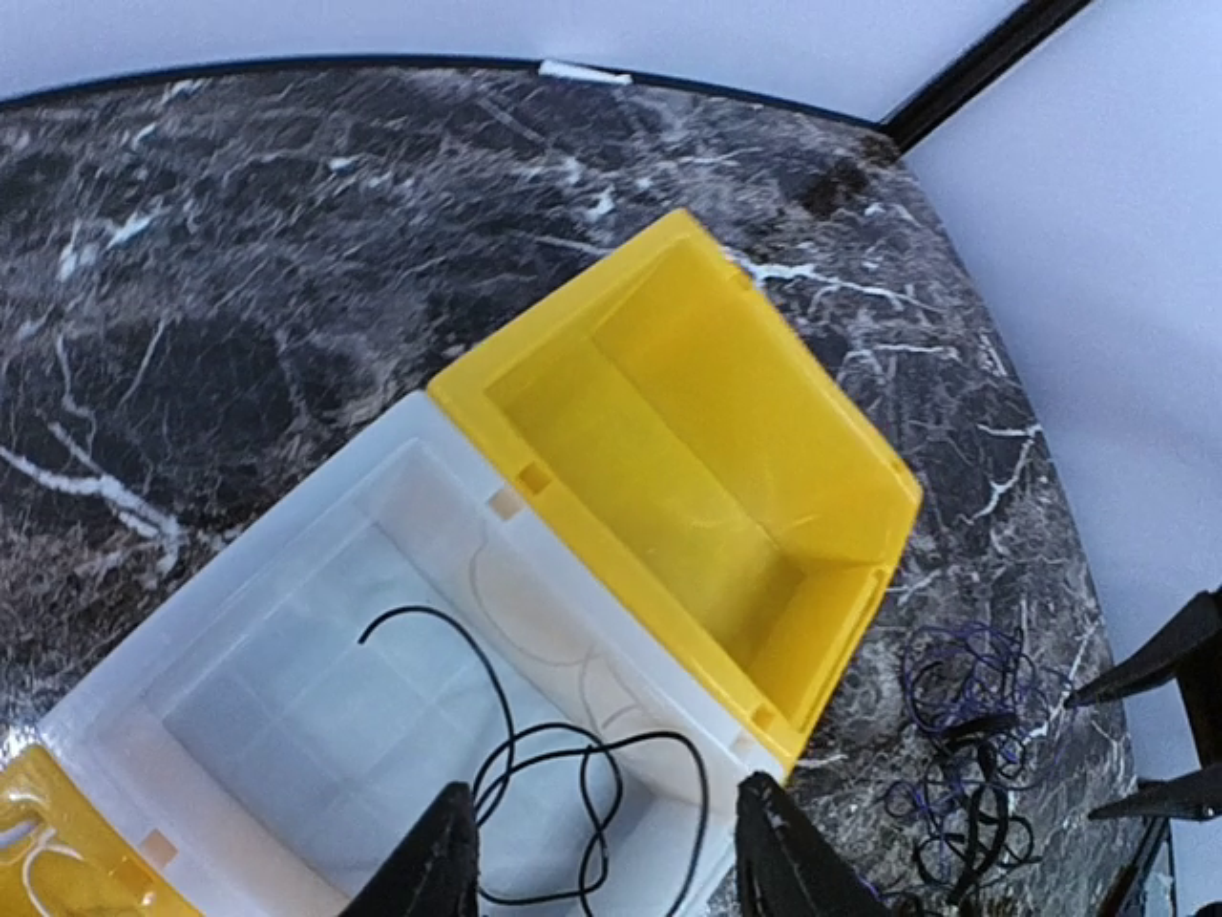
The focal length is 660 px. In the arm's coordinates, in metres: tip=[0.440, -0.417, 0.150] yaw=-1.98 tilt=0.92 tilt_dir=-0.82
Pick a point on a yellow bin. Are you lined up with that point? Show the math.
Yellow bin: pixel (652, 405)
Going straight down, the gripper lands at: (433, 763)
Gap right in the picture: about 0.084 m
Gap up in the picture: about 0.143 m
Picture right, in the arm's axes = (cos(yaw), sin(yaw)) = (cos(-1.98), sin(-1.98)) = (-0.398, -0.917)
Picture up, in the arm's axes = (-sin(yaw), cos(yaw)) = (0.917, -0.398)
Move = gap right * picture right + gap up * picture up = 0.084 * (-0.398, -0.917) + 0.143 * (0.917, -0.398) = (0.098, -0.134) m
Goal = tip + move = (0.440, -0.417) + (0.098, -0.134) = (0.538, -0.551) m
Distance to move = sqrt(0.098^2 + (-0.134)^2) = 0.166 m
Lined up (within 0.02 m)? 0.166 >= 0.02, so no
